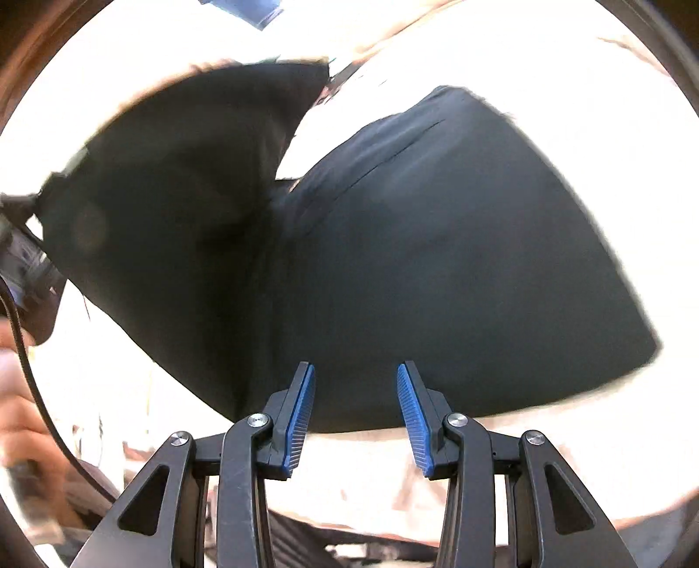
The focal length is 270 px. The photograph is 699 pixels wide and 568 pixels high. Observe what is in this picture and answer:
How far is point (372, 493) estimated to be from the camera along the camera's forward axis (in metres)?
0.131

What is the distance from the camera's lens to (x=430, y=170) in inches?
6.82

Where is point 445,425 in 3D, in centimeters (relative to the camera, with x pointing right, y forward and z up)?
(2.8, 7.2, -3.8)

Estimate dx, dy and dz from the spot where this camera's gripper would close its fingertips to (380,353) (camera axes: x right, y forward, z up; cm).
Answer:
(1.6, 3.0, 0.4)

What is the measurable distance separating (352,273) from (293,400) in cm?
11.9

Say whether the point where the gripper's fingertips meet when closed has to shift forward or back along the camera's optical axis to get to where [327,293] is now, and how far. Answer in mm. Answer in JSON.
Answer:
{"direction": "forward", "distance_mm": 73}

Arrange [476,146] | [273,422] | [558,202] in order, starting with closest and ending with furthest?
1. [273,422]
2. [558,202]
3. [476,146]

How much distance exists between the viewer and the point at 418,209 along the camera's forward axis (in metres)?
0.171

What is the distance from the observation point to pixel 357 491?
0.138 metres

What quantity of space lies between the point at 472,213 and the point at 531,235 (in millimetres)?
39

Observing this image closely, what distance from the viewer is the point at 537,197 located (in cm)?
12.2

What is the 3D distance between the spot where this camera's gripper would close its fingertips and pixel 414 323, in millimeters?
47

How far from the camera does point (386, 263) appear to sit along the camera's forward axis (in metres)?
0.175

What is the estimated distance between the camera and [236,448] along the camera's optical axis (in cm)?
6.0

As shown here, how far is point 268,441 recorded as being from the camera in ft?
0.226

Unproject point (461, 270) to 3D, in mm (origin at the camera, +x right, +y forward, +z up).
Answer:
(61, 142, 16)

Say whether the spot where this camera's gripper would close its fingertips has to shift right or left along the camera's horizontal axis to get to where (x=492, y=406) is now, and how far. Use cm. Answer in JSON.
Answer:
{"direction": "right", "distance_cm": 6.6}

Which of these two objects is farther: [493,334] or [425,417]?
[493,334]

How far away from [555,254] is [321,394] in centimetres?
16.7

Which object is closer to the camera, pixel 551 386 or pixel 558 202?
pixel 551 386

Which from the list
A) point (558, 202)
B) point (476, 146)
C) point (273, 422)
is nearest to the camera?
point (273, 422)

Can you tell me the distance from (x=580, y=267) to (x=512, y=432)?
0.283ft

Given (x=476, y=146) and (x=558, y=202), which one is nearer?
(x=558, y=202)

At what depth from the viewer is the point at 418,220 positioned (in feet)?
0.552

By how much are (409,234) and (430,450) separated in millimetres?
137

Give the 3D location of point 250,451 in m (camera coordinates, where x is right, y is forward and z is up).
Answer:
(-0.027, 0.059, -0.040)

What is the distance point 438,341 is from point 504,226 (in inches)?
2.91
